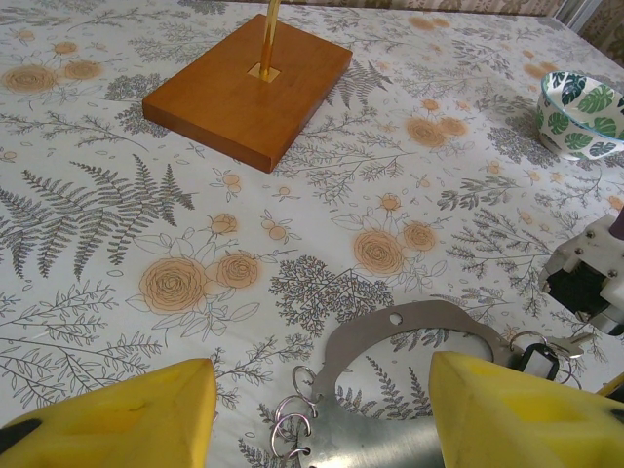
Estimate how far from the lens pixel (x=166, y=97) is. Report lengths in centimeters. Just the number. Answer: 31.6
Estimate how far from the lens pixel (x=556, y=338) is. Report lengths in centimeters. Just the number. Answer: 27.5
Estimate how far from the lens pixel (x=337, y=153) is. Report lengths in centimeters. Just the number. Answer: 34.7
